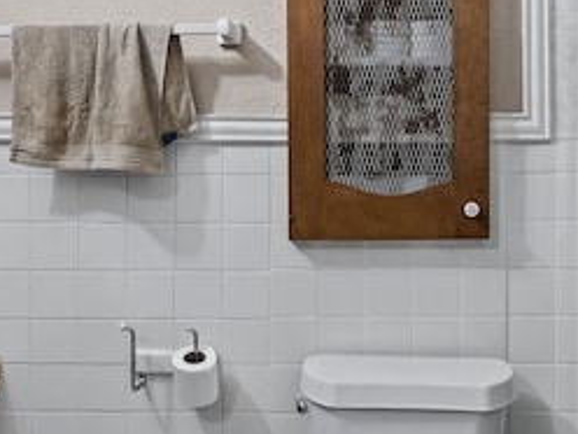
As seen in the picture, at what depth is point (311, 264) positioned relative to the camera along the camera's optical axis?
1.78 m

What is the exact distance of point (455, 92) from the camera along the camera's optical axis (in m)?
1.67

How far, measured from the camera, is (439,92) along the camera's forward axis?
5.51 ft

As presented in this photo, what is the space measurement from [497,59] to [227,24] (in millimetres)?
547

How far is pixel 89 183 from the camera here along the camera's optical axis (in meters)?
1.84

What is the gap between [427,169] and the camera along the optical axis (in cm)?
169

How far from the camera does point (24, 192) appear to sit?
6.14 ft

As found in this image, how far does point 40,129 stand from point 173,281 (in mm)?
395

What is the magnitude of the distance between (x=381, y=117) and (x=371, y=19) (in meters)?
0.20

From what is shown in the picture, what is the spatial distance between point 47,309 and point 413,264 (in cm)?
76

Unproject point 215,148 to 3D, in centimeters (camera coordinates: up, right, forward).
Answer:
(14, -14, 180)

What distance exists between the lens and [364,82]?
1.70 meters

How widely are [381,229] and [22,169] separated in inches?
29.5

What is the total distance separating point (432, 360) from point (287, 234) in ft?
1.28

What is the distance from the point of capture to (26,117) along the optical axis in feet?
5.80

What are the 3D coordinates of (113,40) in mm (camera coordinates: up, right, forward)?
(349, -338, 1746)

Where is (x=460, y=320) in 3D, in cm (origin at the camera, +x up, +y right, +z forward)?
(-21, 35, 173)

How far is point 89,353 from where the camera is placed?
187 centimetres
